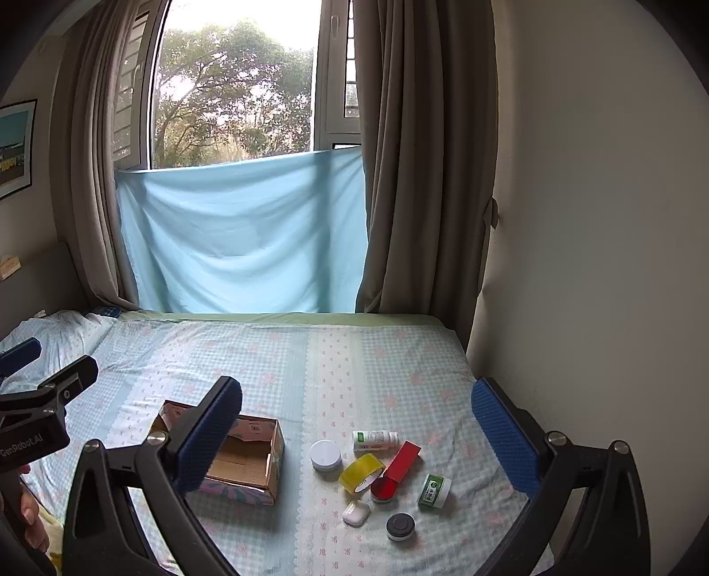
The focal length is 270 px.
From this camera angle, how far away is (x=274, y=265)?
3.863 feet

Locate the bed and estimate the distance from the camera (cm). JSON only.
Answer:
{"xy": [354, 367], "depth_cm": 81.7}

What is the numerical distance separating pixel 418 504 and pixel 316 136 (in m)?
1.246

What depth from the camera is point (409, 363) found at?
832 mm

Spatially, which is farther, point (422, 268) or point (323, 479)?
point (422, 268)

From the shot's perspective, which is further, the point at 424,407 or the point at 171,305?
the point at 171,305

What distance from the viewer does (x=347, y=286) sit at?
1.268m

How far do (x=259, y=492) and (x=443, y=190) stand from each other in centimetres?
102.9

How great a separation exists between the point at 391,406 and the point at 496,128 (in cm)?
97.7

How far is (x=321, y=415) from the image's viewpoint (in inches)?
26.05

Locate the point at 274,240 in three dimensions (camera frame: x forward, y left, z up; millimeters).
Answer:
(1125, 345, 270)

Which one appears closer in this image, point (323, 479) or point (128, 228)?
point (323, 479)

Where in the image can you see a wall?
(597, 221)

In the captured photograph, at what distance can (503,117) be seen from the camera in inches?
27.65

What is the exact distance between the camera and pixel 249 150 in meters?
0.969

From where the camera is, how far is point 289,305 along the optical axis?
1290mm

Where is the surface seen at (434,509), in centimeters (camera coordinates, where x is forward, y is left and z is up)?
(42.7, -16.8, -43.0)

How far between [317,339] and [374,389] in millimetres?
289

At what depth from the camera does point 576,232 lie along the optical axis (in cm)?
48.6
